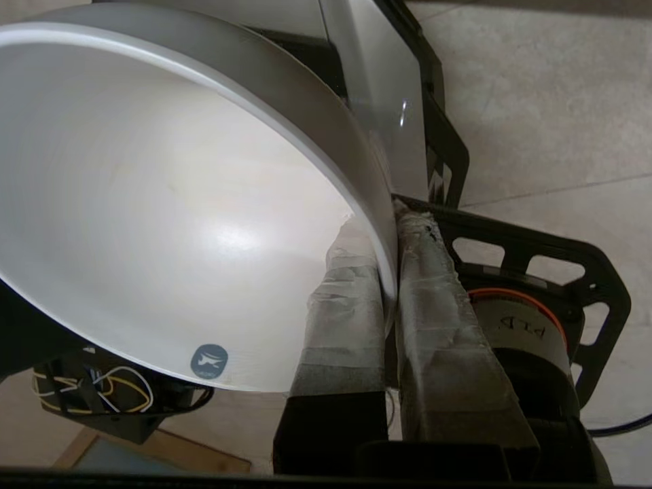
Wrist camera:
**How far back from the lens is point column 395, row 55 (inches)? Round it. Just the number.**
19

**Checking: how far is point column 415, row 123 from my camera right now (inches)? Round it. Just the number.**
21

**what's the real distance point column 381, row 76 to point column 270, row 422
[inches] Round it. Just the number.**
60

